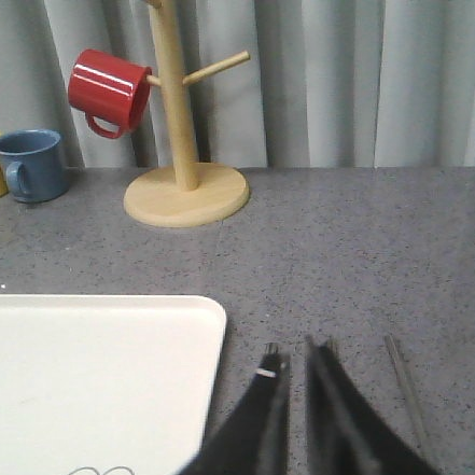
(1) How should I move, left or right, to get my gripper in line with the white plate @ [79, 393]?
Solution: left
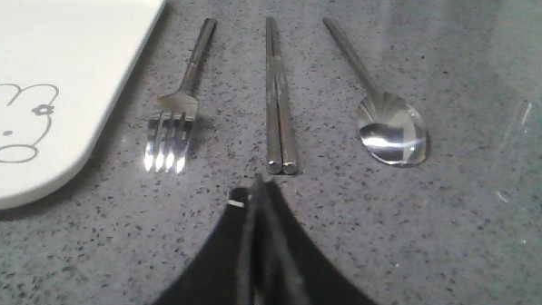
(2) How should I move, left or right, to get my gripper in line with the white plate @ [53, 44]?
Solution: left
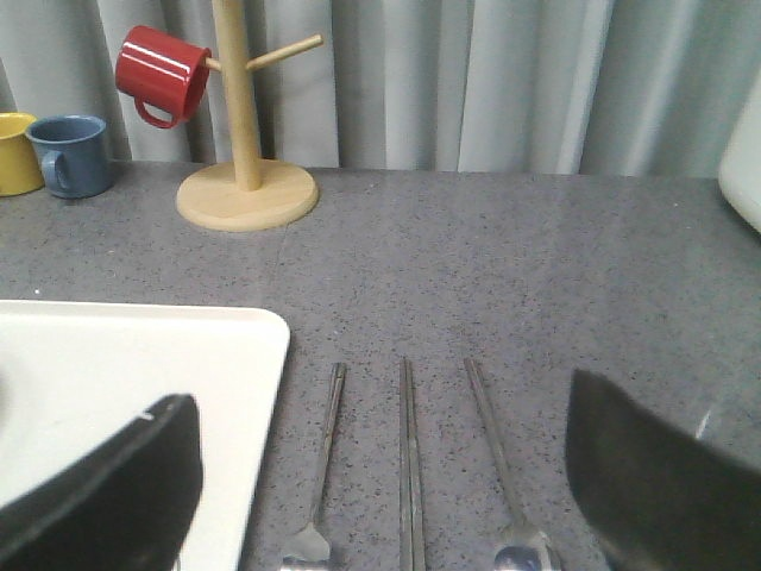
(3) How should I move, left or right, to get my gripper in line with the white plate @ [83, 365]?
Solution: left
